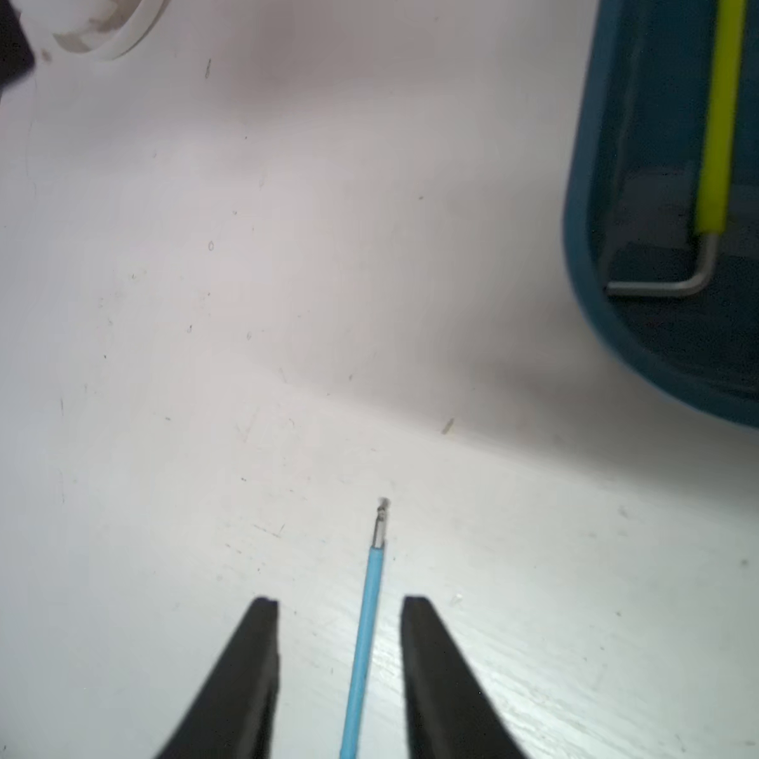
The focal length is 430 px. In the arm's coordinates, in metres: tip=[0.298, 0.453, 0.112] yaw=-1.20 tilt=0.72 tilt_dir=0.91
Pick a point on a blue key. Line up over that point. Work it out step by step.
Blue key: at (366, 631)
Where the gripper would land: (429, 533)
Error right in the picture ~ -0.028 m
Error up in the picture ~ -0.042 m
Picture right, in the arm's axes = (cos(yaw), sin(yaw)) = (cos(-1.20), sin(-1.20)) = (0.362, -0.932)
Picture up, in the arm's axes = (-sin(yaw), cos(yaw)) = (0.932, 0.362)
Move = error right * picture right + error up * picture up = -0.028 * (0.362, -0.932) + (-0.042) * (0.932, 0.362) = (-0.049, 0.011) m
New position = tip + move = (0.298, 0.453) + (-0.049, 0.011) = (0.249, 0.464) m
Distance to move = sqrt((-0.049)**2 + 0.011**2) = 0.050 m
Lined up already (within 0.02 m)? 0.050 >= 0.02, so no
